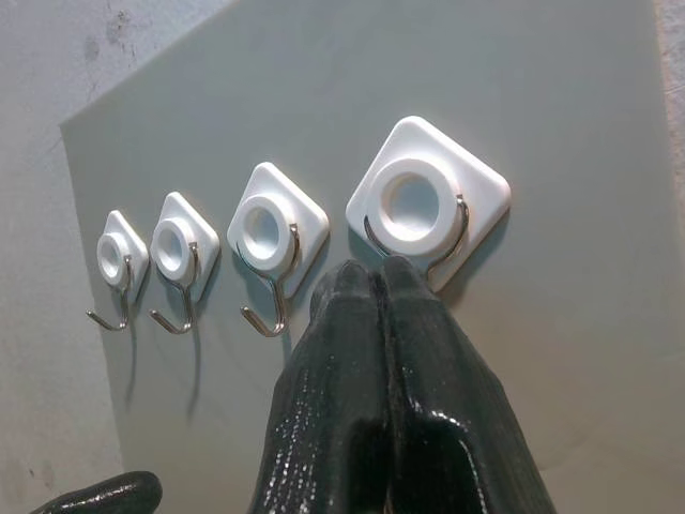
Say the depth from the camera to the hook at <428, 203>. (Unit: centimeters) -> approximately 12.6 centimeters
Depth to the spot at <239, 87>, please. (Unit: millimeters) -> approximately 173 millimeters
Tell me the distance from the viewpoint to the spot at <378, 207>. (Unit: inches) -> approximately 5.2 inches
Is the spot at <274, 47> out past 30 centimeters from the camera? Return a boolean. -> false
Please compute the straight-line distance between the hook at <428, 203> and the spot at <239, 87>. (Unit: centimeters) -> approximately 9.6 centimeters
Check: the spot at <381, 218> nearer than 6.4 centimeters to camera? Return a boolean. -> false
